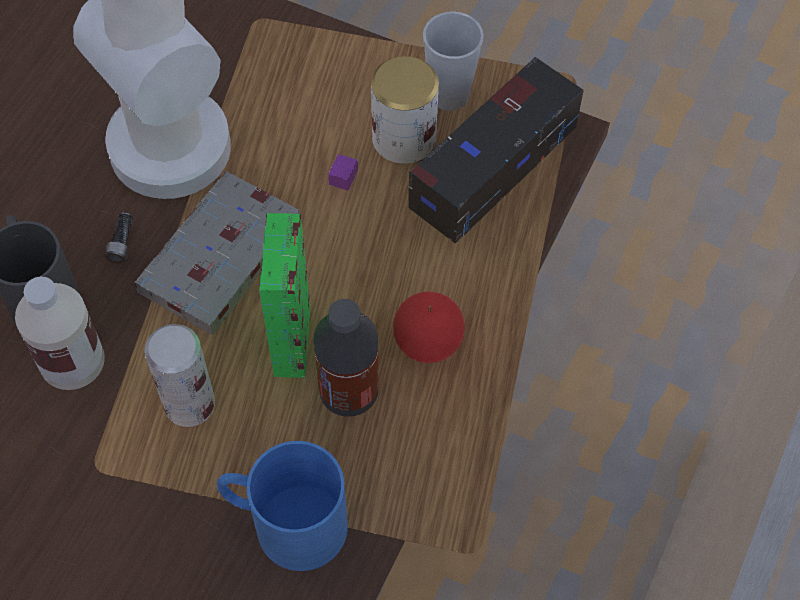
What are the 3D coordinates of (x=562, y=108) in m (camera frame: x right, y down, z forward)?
(0.181, -0.213, 1.496)

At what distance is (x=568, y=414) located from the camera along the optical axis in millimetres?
2136

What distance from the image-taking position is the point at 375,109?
4.860 ft

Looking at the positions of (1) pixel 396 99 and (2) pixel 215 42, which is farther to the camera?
(2) pixel 215 42

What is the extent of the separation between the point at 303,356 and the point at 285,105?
356mm

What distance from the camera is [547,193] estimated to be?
60.12 inches

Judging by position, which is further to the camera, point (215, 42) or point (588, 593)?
point (588, 593)

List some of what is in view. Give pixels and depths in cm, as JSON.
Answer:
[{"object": "box", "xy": [213, 254], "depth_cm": 145.7}]

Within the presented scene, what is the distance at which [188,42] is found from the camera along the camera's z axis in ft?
4.413

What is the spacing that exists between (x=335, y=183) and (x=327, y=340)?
0.296m

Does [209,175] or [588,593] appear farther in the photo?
[588,593]

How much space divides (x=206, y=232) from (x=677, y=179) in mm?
1136

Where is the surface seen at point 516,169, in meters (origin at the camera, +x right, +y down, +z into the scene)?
(0.130, -0.146, 1.498)

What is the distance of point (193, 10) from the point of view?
65.17 inches

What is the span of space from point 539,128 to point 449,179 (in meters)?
0.122

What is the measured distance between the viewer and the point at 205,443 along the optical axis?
1.375m

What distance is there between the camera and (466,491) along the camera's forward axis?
4.437 feet

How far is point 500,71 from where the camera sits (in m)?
1.611
